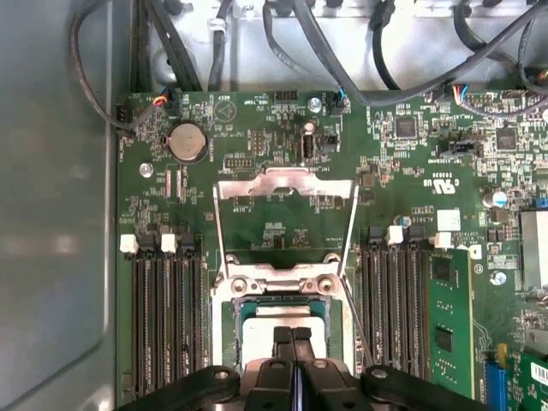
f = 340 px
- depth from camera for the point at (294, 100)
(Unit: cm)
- 18.9 cm, roughly.
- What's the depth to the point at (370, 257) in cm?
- Its depth is about 18.5 cm.
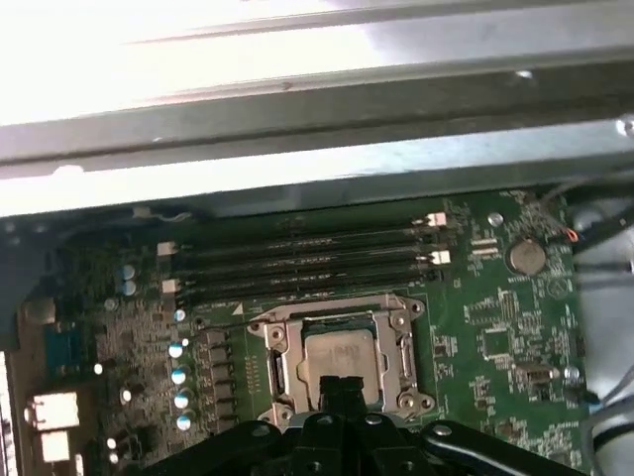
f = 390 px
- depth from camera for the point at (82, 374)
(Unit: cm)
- 21.9 cm, roughly.
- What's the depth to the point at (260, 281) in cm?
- Its depth is about 22.6 cm.
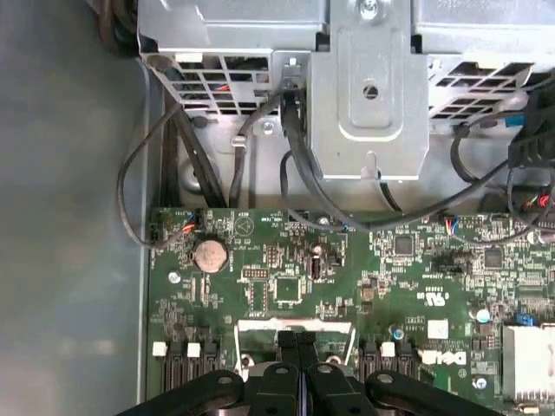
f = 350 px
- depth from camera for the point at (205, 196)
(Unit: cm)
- 23.0 cm, roughly.
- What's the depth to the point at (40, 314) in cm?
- Its depth is about 12.3 cm.
